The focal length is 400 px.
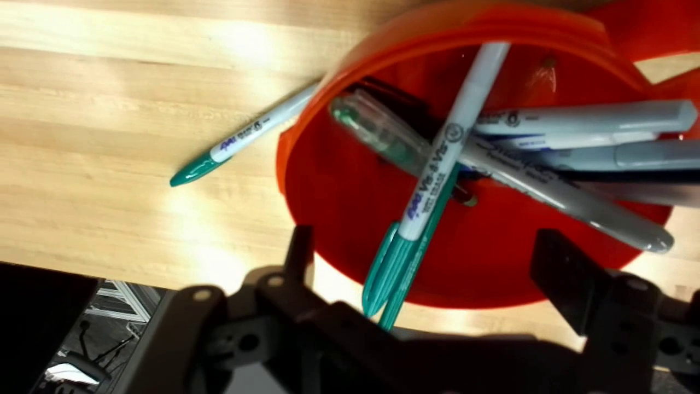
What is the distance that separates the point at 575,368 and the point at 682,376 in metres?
0.064

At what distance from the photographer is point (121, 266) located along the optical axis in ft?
1.250

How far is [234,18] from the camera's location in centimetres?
19.5

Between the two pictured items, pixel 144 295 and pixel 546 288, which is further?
pixel 144 295

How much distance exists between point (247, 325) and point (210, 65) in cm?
15.7

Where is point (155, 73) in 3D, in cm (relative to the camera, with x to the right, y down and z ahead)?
(-11.0, -7.0, 22.5)

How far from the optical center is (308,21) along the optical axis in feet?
0.624

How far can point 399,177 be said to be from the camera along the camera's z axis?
218 mm

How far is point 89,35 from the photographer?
215 mm

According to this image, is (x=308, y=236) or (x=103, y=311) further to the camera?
(x=103, y=311)

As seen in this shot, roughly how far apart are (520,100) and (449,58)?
4.0 cm

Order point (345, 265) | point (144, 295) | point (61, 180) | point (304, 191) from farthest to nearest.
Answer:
point (144, 295) > point (61, 180) > point (345, 265) > point (304, 191)

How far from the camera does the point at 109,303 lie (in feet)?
6.571

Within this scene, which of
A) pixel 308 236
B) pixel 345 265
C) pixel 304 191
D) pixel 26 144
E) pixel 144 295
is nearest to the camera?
pixel 308 236

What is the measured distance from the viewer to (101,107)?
250 millimetres

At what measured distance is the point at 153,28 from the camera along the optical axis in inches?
8.11

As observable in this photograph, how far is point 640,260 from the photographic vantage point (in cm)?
26.2

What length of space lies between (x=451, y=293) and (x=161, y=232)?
24.2 cm

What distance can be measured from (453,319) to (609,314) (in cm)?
26.3

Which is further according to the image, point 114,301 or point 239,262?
point 114,301

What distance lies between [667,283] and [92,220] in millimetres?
437

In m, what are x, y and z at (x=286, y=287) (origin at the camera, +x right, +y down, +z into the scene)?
(-0.018, 0.025, 0.112)

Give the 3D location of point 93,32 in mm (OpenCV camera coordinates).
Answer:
(-137, -88, 213)
